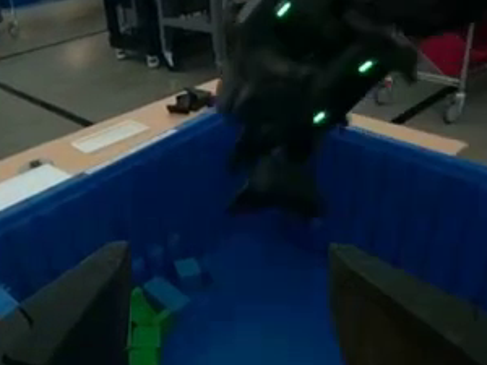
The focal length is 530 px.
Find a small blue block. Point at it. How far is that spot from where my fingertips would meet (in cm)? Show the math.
Where the fingertips would meet: at (235, 268), depth ≈ 11.0 cm
Small blue block: at (159, 287), depth ≈ 64.0 cm
Forward = object depth - fingertip depth = 64.0 - 11.0 = 53.0 cm
Right of the fingertips ≈ -4.3 cm
Down from the fingertips ≈ 11.6 cm
Distance = sqrt(forward^2 + right^2 + down^2) = sqrt(53.0^2 + (-4.3)^2 + 11.6^2) = 54.4 cm
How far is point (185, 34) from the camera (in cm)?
413.8
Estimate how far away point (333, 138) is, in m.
0.625
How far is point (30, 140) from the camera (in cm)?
308.9
